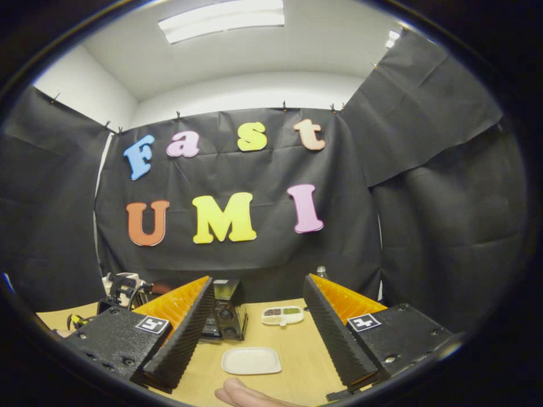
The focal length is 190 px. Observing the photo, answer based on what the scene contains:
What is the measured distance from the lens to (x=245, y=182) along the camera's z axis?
3.434 ft

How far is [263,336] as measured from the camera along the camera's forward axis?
1.466 ft

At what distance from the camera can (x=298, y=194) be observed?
1052 millimetres

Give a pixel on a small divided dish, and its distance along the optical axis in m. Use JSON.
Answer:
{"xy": [282, 315], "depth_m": 0.589}

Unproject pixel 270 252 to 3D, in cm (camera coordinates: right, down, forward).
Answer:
(-0.5, 30.2, 95.2)

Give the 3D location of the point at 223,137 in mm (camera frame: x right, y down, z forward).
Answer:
(-309, -503, 1108)

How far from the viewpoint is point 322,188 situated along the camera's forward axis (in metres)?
1.050

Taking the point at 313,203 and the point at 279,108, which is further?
the point at 279,108

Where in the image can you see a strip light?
(221,20)

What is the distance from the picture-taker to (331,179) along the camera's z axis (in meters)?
1.078

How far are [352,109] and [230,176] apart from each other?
100.0 cm

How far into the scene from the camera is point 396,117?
0.660 meters

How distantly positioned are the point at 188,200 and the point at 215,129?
594 millimetres

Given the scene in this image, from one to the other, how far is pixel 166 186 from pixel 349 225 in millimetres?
1140

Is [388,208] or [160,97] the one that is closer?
[388,208]

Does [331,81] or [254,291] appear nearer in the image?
[254,291]

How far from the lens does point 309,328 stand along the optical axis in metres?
0.474

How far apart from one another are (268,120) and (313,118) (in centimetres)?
33.2

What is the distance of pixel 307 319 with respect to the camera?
21.69 inches
